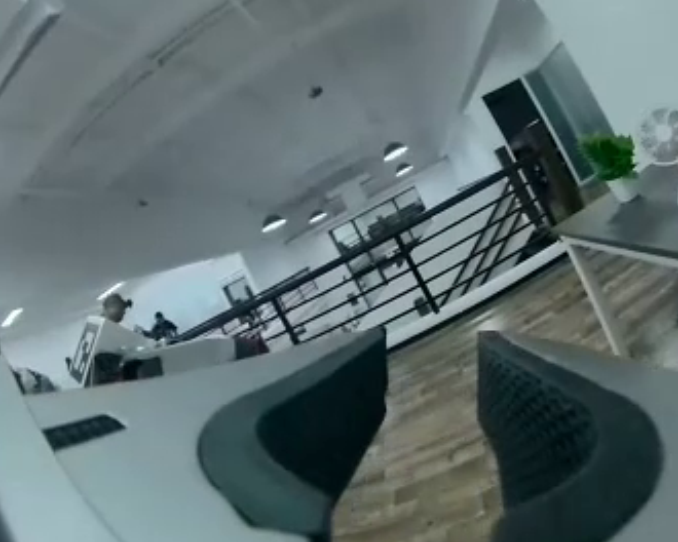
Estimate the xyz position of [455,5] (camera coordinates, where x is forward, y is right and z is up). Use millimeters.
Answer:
(2011, 960, 2422)

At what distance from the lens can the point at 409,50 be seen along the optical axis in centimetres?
380.7

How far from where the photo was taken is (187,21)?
6.823 feet

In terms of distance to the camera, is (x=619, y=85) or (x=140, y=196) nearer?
(x=619, y=85)

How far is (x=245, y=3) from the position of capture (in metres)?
2.08

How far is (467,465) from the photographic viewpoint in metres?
1.31

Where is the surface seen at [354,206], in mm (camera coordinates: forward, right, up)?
(5111, 234, 1054)

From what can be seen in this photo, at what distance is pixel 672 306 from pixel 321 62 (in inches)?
178.00

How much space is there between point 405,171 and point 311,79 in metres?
2.13

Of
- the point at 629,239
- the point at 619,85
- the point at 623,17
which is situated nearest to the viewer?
the point at 629,239

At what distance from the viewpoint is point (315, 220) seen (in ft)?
17.96

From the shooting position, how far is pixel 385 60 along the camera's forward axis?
3.90 m

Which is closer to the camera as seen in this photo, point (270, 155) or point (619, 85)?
point (619, 85)

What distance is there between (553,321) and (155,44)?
385.6 centimetres

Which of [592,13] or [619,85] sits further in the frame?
[619,85]

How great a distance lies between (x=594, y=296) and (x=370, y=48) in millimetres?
4275

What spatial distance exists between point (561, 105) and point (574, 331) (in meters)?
4.41

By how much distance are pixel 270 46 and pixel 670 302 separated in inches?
167.84

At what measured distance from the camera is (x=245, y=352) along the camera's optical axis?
0.745 feet

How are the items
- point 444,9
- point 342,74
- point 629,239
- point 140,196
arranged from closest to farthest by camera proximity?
1. point 629,239
2. point 444,9
3. point 342,74
4. point 140,196

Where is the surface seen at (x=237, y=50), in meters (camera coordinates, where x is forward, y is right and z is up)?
(2.866, -1.254, 2.282)

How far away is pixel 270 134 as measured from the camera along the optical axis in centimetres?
473.9

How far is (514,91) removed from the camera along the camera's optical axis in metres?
3.83
